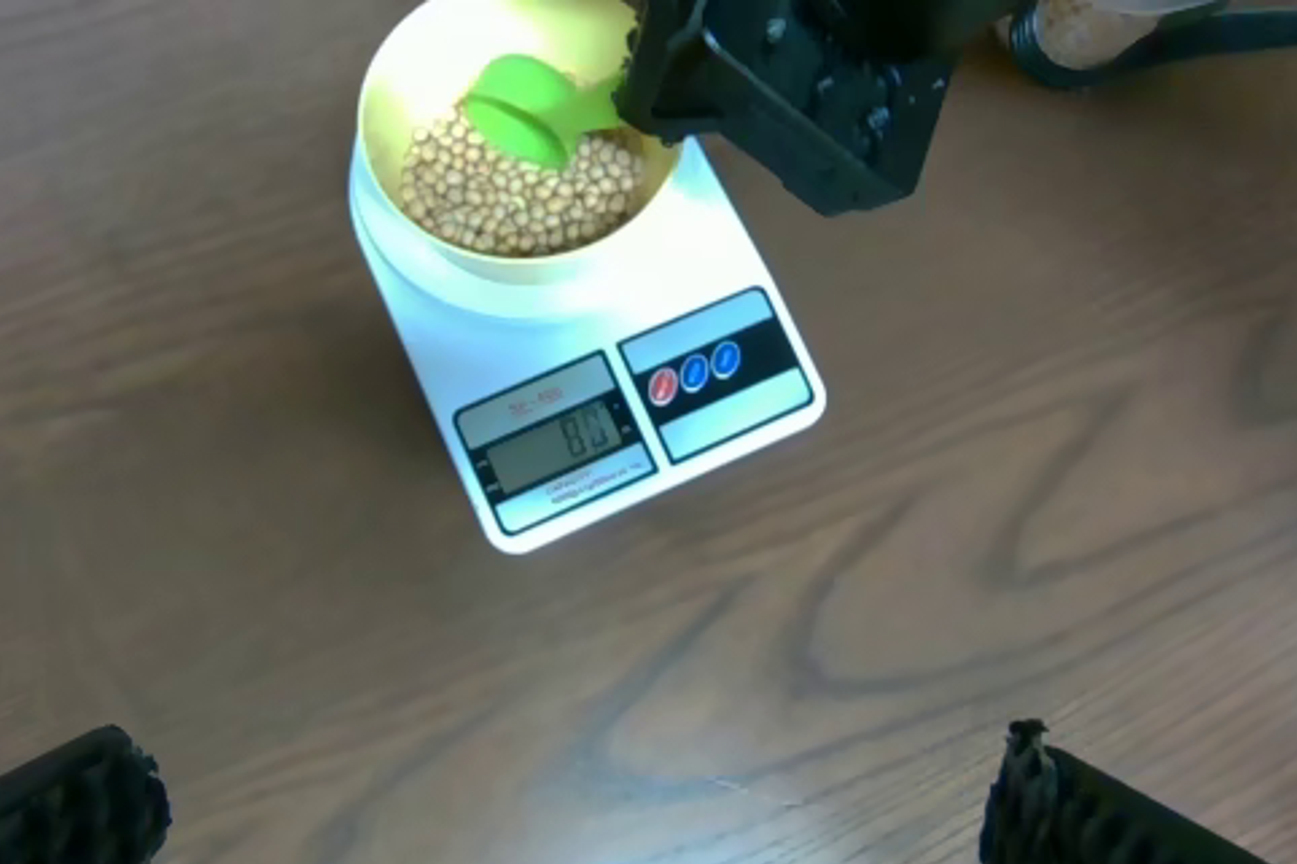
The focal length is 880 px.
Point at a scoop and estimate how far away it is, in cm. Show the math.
Position in the image: (531, 111)
Opposite edges: (464, 98), (617, 125)
Size in pixels = √((617 − 464)² + (125 − 98)²) = 155 px
Physical size ≈ 5.7 cm
Depth = focal length × physical size / size in pixels = 880 × 5.7 / 155 = 32.4 cm
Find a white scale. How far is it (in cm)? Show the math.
Position in the image: (614, 375)
Opposite edges: (413, 364), (738, 221)
Size in pixels = √((738 − 413)² + (364 − 221)²) = 355 px
Physical size ≈ 15.0 cm
Depth = focal length × physical size / size in pixels = 880 × 15.0 / 355 = 37.2 cm
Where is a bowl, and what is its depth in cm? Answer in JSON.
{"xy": [571, 49], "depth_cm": 34.6}
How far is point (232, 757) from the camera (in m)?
0.337
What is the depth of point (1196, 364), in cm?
38.4
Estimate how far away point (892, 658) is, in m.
0.351
